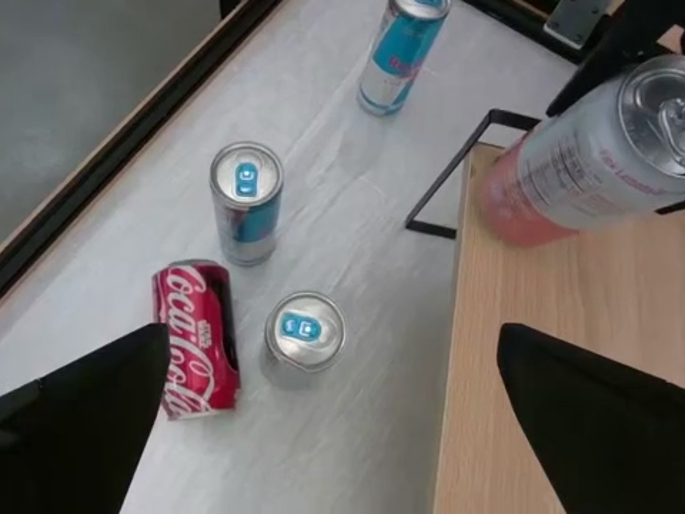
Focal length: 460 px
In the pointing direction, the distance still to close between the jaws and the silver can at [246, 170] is 22.9 centimetres.
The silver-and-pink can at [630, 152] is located 16.6 centimetres from the end effector's fingertips.
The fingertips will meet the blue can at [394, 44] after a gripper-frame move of 8.6 centimetres to the right, 9.8 centimetres up and 36.2 centimetres forward.
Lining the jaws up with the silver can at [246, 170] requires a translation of 3.9 centimetres to the left and 0.5 centimetres up.
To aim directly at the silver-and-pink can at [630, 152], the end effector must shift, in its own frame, up.
